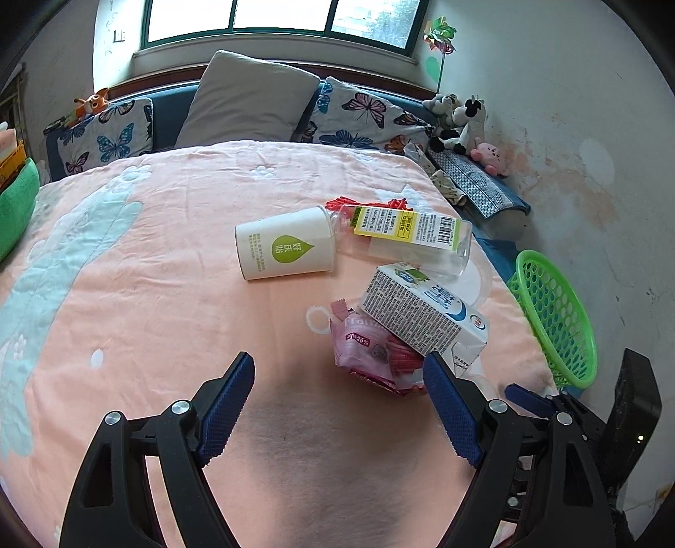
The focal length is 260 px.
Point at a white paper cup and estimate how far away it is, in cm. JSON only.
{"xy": [296, 242], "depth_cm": 21.7}
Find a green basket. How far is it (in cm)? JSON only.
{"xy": [554, 311], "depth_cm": 41.9}
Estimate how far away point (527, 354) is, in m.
0.256
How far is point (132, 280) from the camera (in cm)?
21.9
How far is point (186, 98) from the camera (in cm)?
77.7
